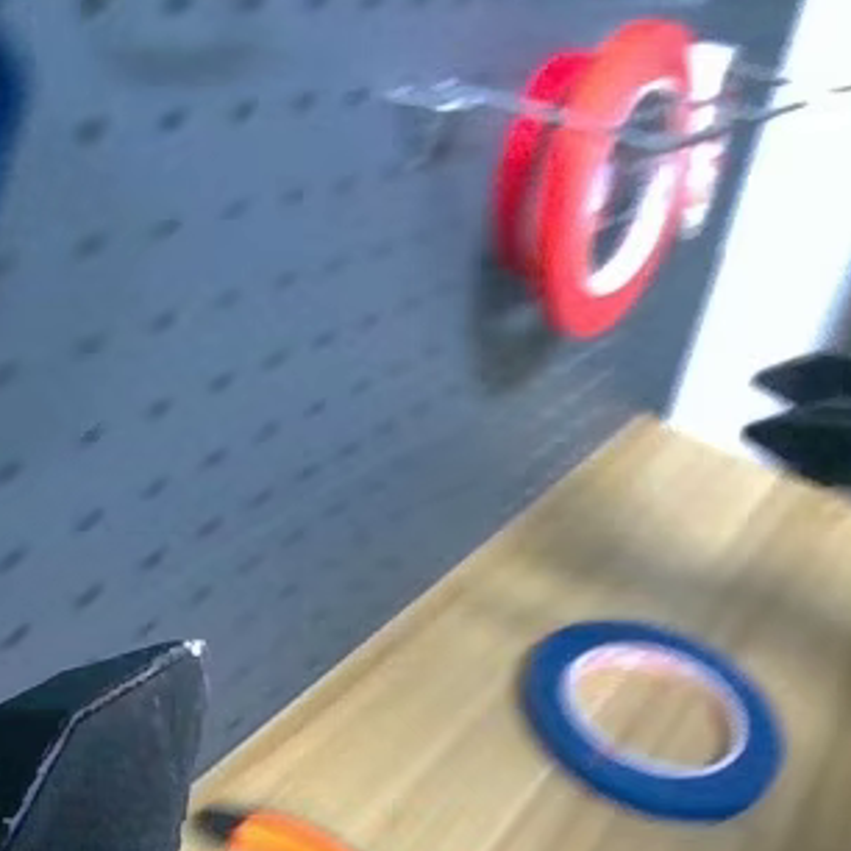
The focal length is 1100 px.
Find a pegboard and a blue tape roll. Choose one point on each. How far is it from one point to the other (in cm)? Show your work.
Pegboard: pixel (237, 387), depth ≈ 31.0 cm
Blue tape roll: pixel (668, 791), depth ≈ 41.7 cm
Offset in the image plane ≈ 19.5 cm
Depth offset = 41.7 - 31.0 = 10.7 cm
Distance = sqrt(offset in the image plane^2 + depth offset^2) = sqrt(19.5^2 + 10.7^2) = 22.2 cm
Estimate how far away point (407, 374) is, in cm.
39.2
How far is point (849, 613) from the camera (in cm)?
55.3
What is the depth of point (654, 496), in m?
0.611
